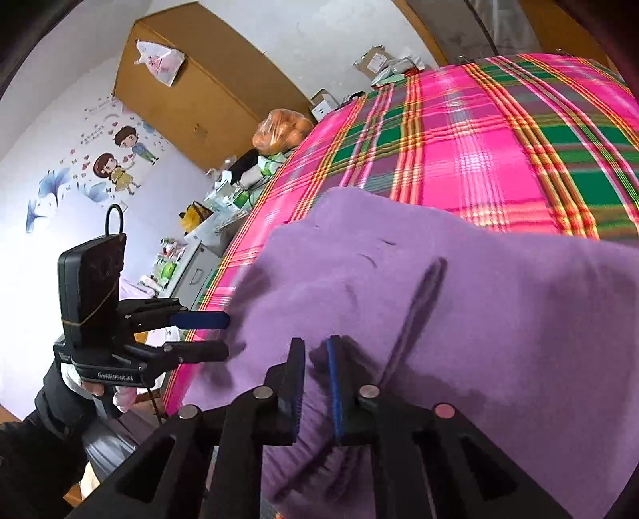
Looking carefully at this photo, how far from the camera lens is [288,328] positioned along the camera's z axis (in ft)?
0.510

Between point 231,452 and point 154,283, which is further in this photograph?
point 154,283

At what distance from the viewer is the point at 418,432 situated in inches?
2.39

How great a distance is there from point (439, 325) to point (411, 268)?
32 millimetres

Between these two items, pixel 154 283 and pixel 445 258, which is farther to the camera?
pixel 154 283

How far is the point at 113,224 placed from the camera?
1235 millimetres

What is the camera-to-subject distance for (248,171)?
3.578ft

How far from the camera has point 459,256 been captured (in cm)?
11.2

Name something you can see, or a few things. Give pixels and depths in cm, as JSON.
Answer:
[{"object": "brown wardrobe", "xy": [200, 100], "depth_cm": 106.3}, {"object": "plaid cover", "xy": [479, 131], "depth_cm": 16.5}]

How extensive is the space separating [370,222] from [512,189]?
0.110m

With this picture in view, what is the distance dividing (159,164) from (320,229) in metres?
1.947

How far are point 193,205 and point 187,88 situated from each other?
801mm

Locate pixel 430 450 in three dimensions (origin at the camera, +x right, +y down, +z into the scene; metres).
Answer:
(0.035, 0.052, 0.055)

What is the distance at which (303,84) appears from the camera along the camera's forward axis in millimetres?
1351

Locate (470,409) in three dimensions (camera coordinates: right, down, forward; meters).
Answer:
(0.064, 0.054, 0.077)

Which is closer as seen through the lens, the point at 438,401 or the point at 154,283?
the point at 438,401

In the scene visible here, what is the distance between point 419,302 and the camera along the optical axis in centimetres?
11.1

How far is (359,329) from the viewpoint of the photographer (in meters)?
0.119
